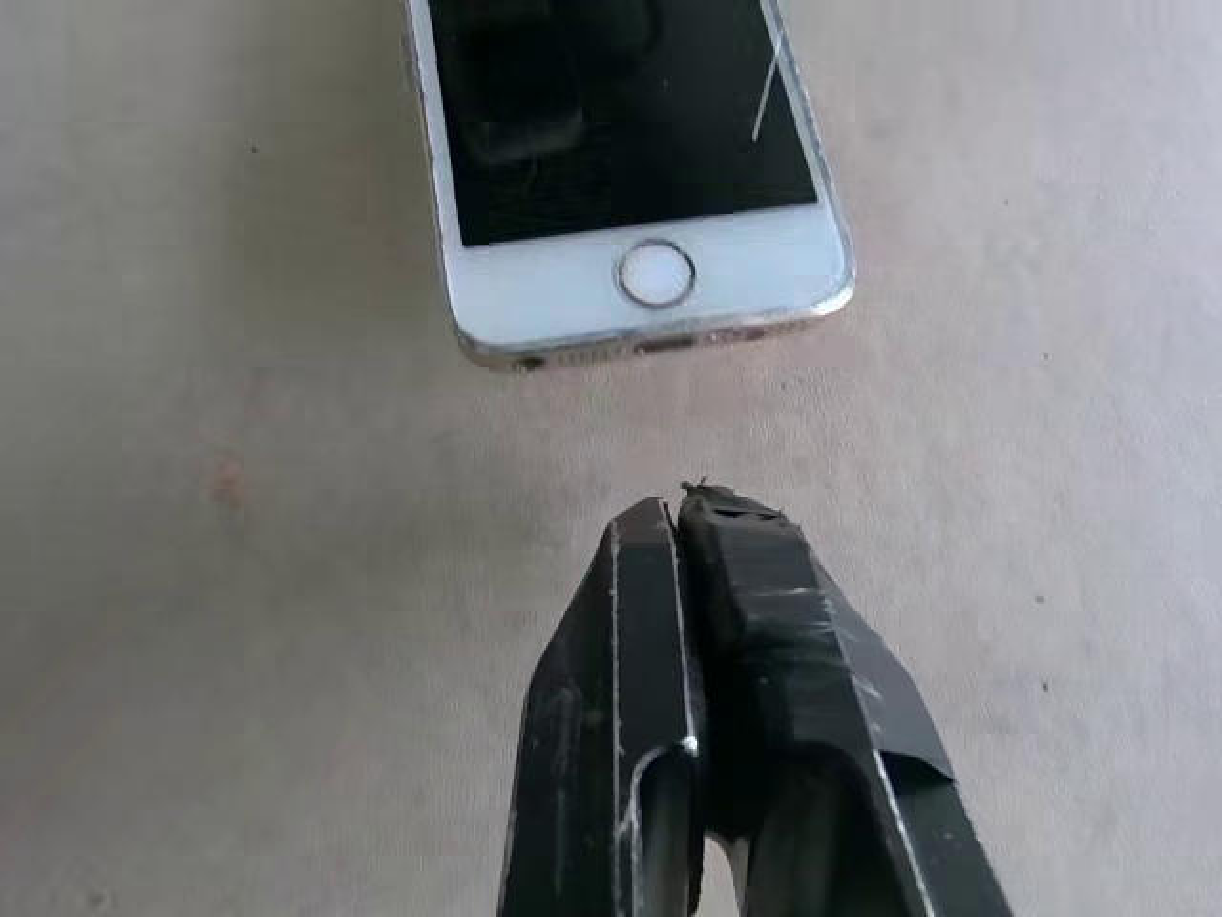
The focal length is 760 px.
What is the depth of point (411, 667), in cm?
11.1
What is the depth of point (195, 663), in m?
0.111
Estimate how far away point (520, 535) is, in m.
0.117
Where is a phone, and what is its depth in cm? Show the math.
Position in the image: (634, 195)
Edges: (433, 189), (817, 136)
Span in the image = √((817 − 433)² + (189 − 136)²) = 388 px
Physical span ≈ 6.3 cm
Distance from the camera = focal length × physical span / span in the image = 760 × 6.3 / 388 = 12.3 cm
